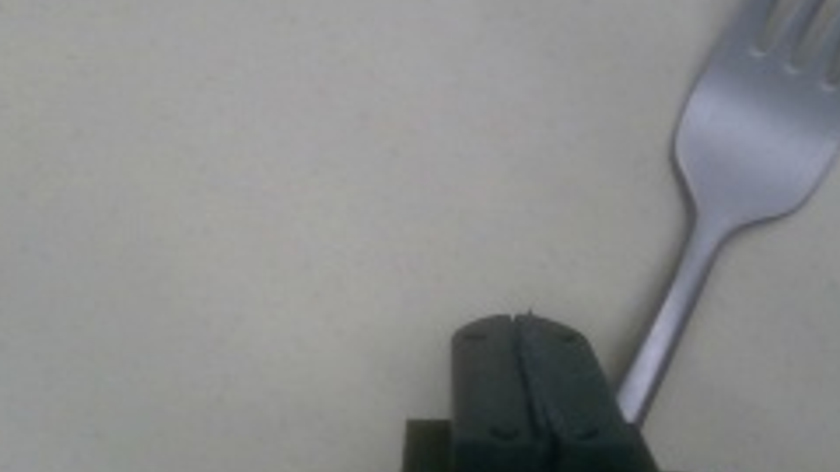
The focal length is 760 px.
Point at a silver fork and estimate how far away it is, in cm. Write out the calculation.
Pixel: (792, 71)
Edges: (690, 98), (820, 173)
Span in the image = √((820 - 690)² + (173 - 98)²) = 150 px
Physical span ≈ 2.3 cm
Distance from the camera = focal length · physical span / span in the image = 760 · 2.3 / 150 = 11.7 cm
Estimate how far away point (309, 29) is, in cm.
12.3
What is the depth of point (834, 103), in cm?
11.8
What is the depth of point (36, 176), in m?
0.122
